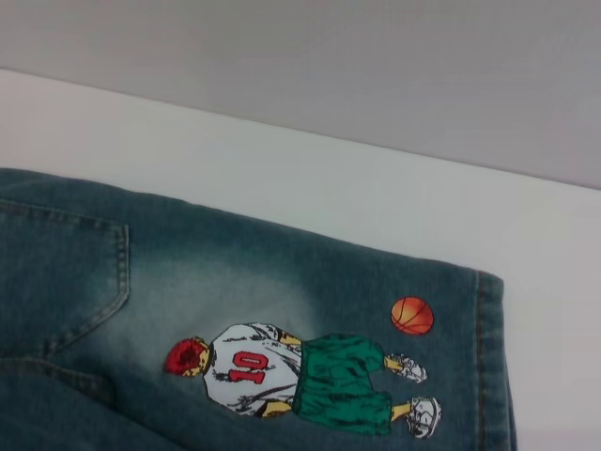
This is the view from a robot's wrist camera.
Operator: What's the distance to the spot at pixel column 285, row 46 from the camera position?
Robot: around 42.8 cm
Operator: What's the straight distance from the spot at pixel column 68, row 299 over to the spot at pixel column 48, row 37?
Robot: around 25.0 cm
Operator: Which is closer to the camera if you compare the spot at pixel column 48, row 37 and the spot at pixel column 292, row 229?
Robot: the spot at pixel column 292, row 229
Operator: Which sits closer to the camera, the spot at pixel column 545, row 177 or the spot at pixel column 68, row 299, in this frame?
Robot: the spot at pixel column 68, row 299
